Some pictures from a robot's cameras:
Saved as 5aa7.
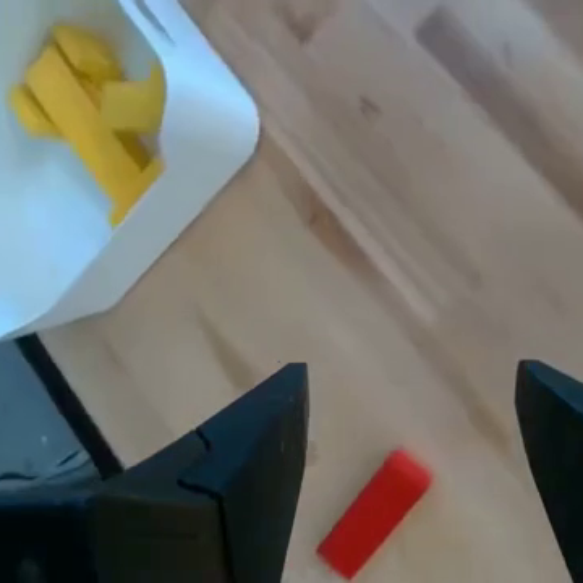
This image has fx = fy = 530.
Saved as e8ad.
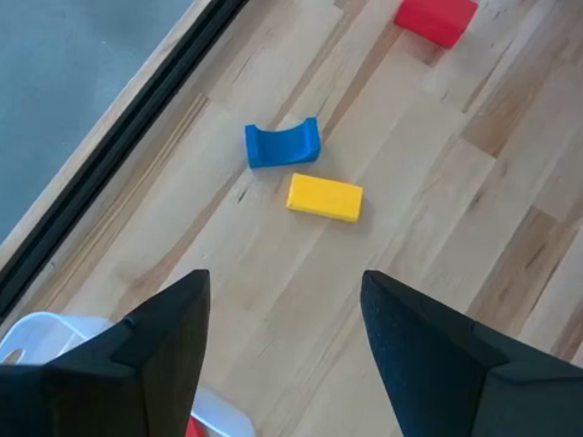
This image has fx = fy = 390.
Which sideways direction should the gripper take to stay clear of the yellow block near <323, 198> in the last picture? left
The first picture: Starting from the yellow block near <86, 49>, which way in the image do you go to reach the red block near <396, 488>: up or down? down
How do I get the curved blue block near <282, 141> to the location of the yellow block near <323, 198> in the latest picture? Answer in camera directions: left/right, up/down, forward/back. 1.3 inches to the right, 2.0 inches down and 0.6 inches back
